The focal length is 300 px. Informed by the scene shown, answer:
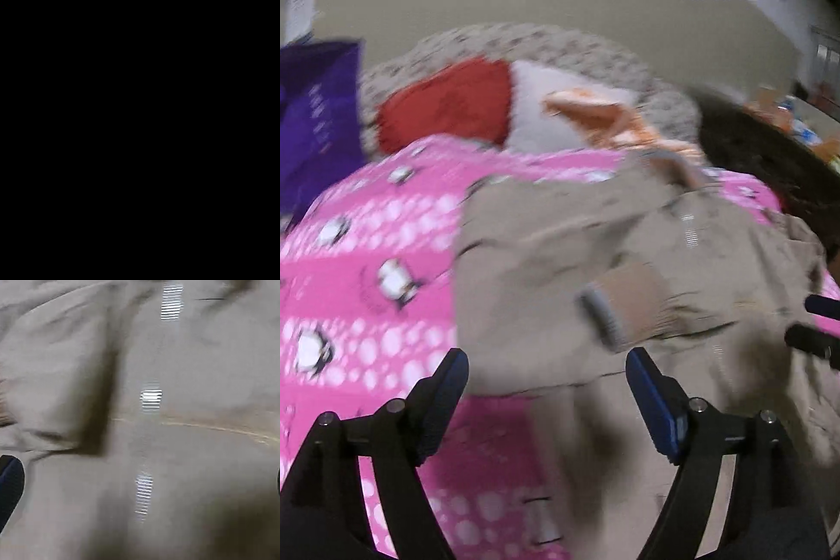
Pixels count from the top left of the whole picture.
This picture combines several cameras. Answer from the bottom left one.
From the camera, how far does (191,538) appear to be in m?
0.19

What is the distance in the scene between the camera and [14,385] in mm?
231

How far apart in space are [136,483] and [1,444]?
11.2cm

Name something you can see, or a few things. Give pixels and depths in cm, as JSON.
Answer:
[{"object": "jacket", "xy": [242, 378], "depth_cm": 20.2}]

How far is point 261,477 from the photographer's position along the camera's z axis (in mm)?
190

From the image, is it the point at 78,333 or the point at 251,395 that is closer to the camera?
the point at 251,395

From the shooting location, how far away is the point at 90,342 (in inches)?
9.00

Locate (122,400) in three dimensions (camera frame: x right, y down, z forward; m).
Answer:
(-0.012, -0.014, 0.219)

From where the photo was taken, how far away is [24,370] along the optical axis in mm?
234

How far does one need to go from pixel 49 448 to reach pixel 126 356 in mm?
90

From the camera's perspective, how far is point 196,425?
20.6 cm

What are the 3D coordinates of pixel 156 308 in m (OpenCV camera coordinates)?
(0.013, -0.090, 0.233)

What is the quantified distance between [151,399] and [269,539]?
0.414ft

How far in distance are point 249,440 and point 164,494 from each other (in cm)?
6.9

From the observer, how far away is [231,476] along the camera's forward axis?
0.20m

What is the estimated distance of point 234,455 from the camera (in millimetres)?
199
